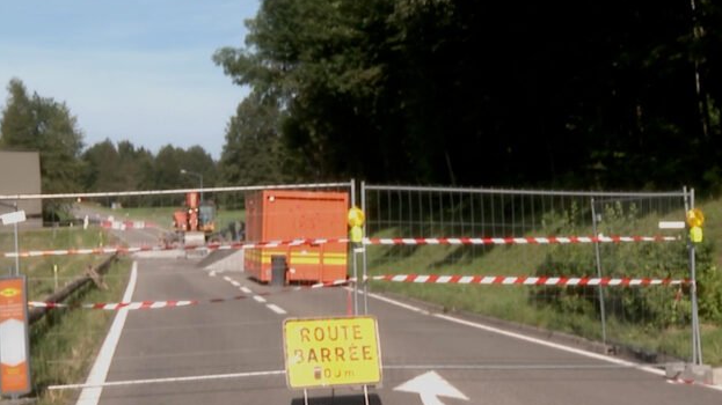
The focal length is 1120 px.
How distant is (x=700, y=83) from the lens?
27.0m

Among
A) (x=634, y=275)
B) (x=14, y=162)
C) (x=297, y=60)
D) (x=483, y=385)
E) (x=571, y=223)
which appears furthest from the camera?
(x=297, y=60)

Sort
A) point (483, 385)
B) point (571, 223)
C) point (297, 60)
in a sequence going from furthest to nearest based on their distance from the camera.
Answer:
point (297, 60) > point (571, 223) > point (483, 385)

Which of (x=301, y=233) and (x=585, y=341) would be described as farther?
(x=301, y=233)

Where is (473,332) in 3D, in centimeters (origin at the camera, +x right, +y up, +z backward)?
(169, -196, -1680)

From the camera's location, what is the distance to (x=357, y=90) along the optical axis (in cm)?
4429

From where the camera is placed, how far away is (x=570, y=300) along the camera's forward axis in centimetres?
1623

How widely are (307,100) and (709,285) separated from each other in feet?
121

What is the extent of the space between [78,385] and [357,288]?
117 inches

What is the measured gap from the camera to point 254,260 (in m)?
32.5

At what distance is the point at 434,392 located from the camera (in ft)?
35.5

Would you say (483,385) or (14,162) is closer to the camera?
(483,385)

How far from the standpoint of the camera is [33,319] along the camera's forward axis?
579 inches

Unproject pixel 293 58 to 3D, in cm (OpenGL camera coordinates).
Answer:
(-317, 684, -5359)

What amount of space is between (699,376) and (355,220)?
12.5ft

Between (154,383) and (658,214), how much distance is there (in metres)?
6.65

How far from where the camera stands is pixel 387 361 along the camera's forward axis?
1330 centimetres

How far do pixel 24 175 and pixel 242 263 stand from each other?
19609 millimetres

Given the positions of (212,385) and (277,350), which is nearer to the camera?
(212,385)

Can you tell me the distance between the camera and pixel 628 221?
47.4 feet

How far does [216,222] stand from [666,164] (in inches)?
410

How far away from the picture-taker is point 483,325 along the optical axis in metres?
18.0

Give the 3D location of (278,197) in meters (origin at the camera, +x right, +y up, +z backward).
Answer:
(-2.25, 0.14, -31.02)
